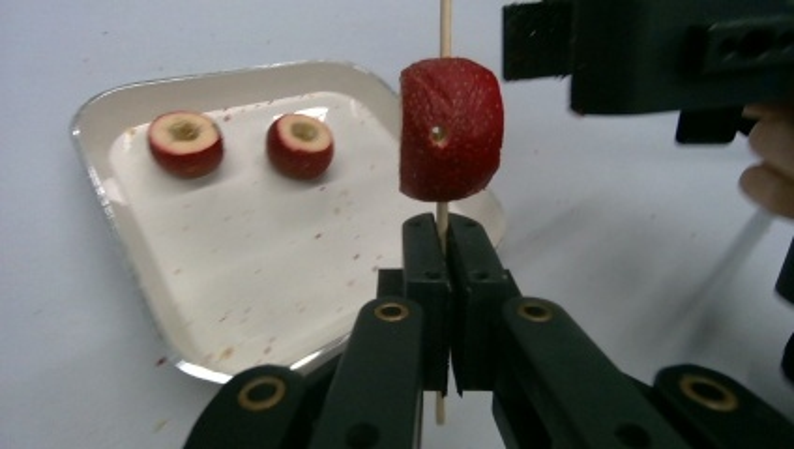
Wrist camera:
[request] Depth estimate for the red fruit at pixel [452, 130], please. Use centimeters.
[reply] about 7.8cm
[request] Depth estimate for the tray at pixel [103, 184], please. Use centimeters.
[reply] about 15.6cm
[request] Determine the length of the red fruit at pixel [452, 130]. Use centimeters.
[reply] about 2.9cm
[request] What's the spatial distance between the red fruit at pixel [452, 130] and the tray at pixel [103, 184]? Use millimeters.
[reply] about 147mm
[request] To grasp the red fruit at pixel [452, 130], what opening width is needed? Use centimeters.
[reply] about 2.0cm
